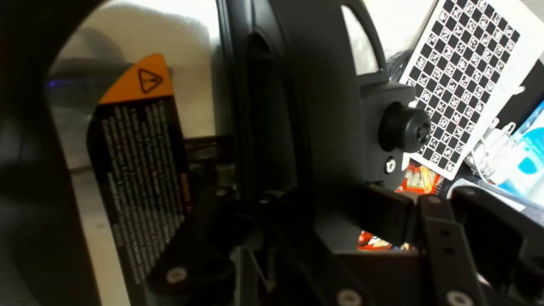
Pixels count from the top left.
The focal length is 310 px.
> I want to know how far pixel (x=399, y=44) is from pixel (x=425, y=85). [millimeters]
Around 79 mm.
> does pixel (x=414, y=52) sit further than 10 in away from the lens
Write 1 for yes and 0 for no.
1
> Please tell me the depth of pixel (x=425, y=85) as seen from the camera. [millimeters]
Around 513 mm.
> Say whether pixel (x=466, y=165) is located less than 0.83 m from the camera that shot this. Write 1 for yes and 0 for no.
1
